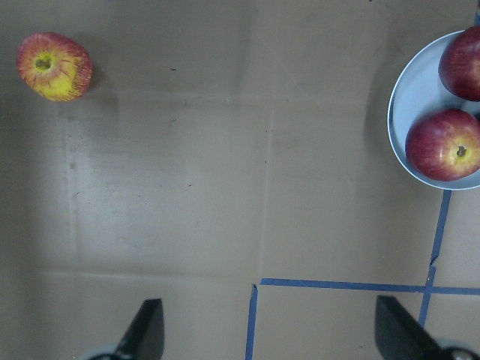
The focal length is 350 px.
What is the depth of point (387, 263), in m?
0.463
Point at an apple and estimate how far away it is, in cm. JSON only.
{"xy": [54, 65], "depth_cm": 35.1}
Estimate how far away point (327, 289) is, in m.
0.472
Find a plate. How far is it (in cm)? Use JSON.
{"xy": [418, 94], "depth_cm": 40.7}
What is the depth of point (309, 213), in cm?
44.8
